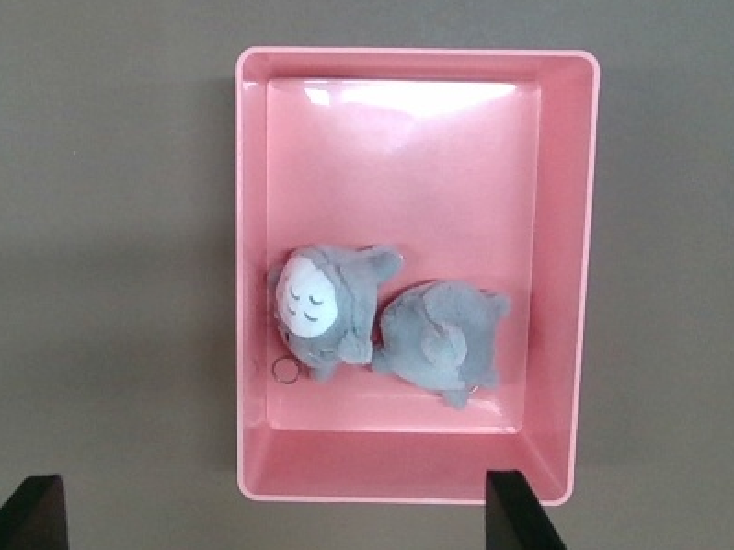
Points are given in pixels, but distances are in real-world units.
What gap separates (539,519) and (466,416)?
498mm

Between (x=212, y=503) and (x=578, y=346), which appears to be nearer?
(x=578, y=346)

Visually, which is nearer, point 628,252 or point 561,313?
point 561,313

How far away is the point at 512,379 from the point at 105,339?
346mm

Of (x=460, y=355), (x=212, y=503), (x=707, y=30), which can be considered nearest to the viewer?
(x=460, y=355)

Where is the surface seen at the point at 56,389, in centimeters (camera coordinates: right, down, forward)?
(-26.8, 9.8, 60.4)

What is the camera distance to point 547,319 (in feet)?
1.846

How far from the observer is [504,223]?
23.19 inches

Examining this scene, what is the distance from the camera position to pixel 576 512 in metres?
0.644

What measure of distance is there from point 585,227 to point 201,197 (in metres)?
0.298

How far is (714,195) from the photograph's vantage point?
59.1 centimetres

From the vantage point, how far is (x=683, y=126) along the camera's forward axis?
1.897 ft

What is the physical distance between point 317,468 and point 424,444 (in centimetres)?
9.6

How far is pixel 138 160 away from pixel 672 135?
1.417ft

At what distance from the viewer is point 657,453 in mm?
635

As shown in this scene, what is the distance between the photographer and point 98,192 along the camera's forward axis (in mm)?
571

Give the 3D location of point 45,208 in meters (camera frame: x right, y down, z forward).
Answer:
(-0.267, -0.055, 0.572)

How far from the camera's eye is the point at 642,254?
0.599 m

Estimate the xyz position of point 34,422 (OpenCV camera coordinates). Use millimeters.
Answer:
(-289, 128, 609)

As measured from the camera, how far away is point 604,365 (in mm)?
617

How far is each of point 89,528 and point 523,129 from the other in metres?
0.509

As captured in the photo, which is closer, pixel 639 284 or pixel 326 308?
pixel 326 308

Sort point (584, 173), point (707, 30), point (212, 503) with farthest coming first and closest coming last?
point (212, 503), point (707, 30), point (584, 173)
